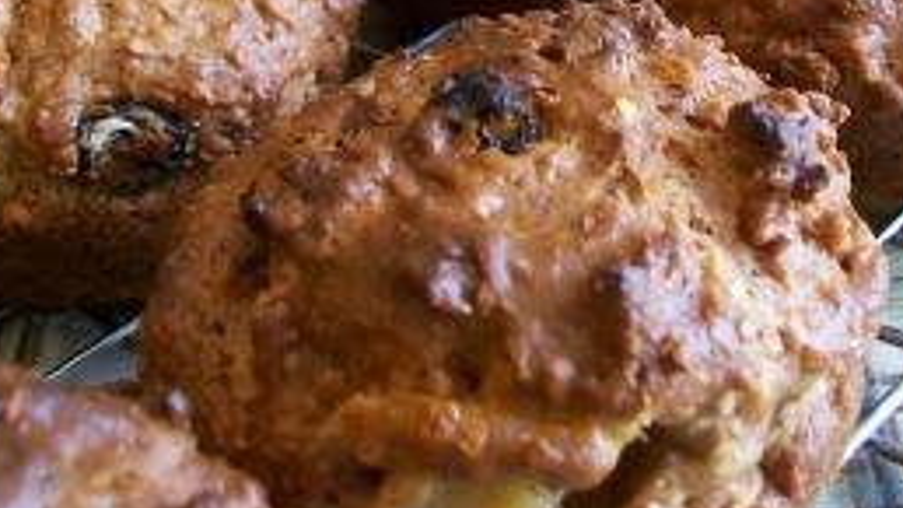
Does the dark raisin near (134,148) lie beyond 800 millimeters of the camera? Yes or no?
No
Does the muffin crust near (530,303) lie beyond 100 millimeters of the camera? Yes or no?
Yes
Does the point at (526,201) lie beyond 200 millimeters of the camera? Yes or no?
Yes
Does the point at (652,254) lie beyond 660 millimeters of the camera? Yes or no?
No
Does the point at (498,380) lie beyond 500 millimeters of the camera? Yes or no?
No
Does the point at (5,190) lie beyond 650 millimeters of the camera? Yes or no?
No
